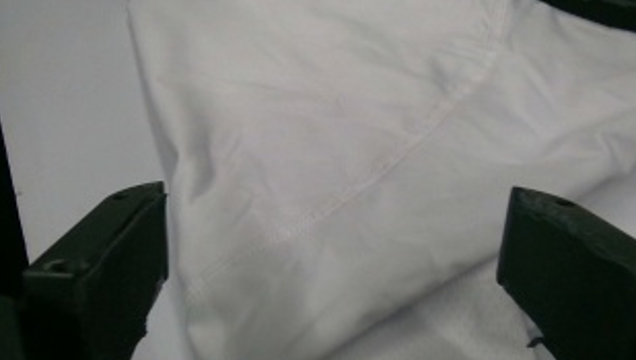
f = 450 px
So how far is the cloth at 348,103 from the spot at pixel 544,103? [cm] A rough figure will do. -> roughly 8 cm
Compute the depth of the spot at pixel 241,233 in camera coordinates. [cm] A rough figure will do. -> Depth: 16 cm.
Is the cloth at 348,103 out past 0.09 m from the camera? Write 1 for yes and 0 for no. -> 1
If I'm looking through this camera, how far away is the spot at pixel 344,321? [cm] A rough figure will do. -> Maybe 14 cm.
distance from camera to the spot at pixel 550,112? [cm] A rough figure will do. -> 17 cm or so.
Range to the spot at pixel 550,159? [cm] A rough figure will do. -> Depth: 16 cm.
